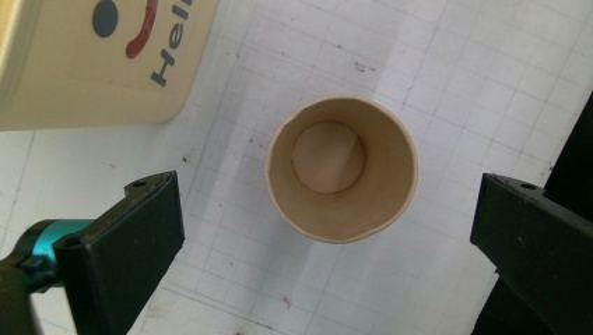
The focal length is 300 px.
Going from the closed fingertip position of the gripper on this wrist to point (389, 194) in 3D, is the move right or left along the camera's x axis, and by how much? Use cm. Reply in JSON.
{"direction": "right", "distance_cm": 4.1}

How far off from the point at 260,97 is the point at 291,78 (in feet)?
0.085

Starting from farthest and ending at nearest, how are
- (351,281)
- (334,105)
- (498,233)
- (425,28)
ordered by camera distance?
(351,281)
(425,28)
(334,105)
(498,233)

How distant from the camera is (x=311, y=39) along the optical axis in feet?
0.713

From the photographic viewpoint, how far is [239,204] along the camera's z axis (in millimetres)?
232

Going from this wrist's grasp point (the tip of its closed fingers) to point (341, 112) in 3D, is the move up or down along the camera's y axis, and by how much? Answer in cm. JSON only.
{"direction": "up", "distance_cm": 4.0}

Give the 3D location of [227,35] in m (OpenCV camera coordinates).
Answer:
(-0.050, -0.095, 0.218)

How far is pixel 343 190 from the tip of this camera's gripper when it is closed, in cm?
11.6

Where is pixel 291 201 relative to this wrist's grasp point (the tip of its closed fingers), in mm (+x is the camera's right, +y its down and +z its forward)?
(-13, 12, 63)

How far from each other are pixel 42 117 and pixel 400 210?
0.151 metres

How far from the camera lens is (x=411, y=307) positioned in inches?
9.43

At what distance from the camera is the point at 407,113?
0.222m

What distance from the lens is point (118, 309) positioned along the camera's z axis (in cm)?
6.3

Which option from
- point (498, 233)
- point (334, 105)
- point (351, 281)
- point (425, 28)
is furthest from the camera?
point (351, 281)

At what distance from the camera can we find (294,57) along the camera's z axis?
0.219 metres

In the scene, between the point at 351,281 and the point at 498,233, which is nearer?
the point at 498,233

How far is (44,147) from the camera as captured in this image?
229 mm

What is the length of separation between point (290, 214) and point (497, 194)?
10.1 cm

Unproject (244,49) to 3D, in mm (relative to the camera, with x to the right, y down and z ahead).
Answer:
(-38, -85, 219)

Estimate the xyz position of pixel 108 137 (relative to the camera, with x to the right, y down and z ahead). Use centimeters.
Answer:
(-14.2, -2.3, 22.7)

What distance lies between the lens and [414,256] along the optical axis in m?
0.235

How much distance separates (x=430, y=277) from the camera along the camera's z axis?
0.236m

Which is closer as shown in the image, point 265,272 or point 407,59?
point 407,59

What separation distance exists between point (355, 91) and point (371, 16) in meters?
0.054

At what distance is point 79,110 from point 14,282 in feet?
0.303

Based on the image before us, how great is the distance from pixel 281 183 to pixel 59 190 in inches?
7.26
